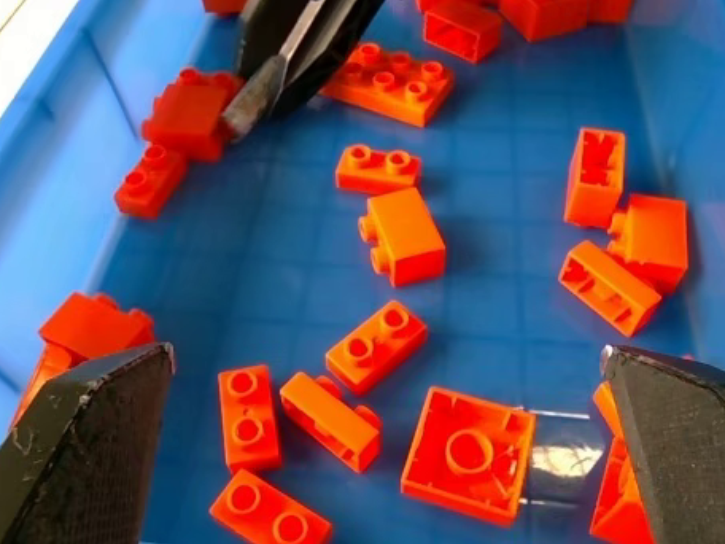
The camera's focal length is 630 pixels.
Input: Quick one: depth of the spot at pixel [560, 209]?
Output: The camera is 0.237 m from the spot at pixel [560, 209].
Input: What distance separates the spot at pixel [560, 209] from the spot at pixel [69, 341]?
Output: They're about 0.176 m apart.
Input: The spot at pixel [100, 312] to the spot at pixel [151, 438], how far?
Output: 0.122 m or so.
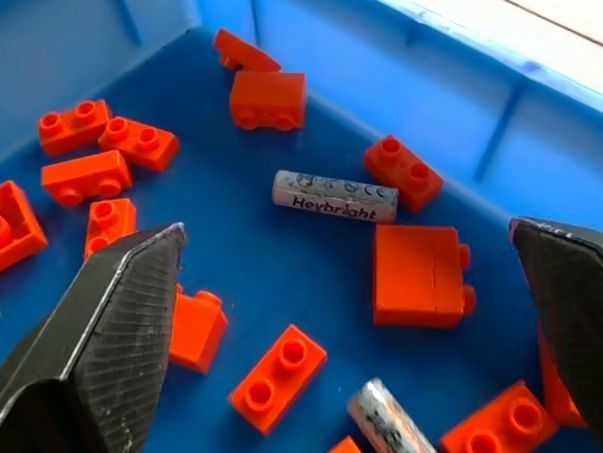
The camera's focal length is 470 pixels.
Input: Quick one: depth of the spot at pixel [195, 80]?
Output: The camera is 0.222 m from the spot at pixel [195, 80].
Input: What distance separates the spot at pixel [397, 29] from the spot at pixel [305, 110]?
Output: They're about 0.062 m apart.
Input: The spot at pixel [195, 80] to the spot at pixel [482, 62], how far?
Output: 0.134 m or so.
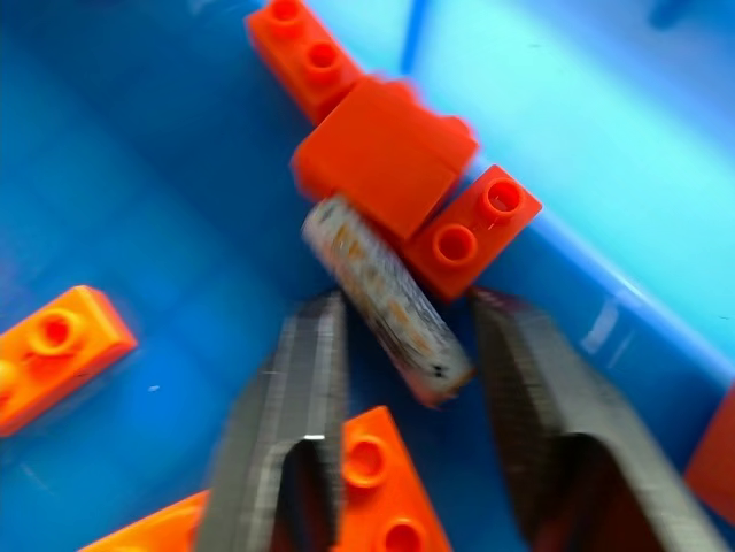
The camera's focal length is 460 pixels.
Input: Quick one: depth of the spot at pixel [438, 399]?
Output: The camera is 0.089 m from the spot at pixel [438, 399].
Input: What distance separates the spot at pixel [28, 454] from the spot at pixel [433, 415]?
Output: They're about 0.087 m apart.
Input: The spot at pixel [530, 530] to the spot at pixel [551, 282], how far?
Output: 0.055 m or so.
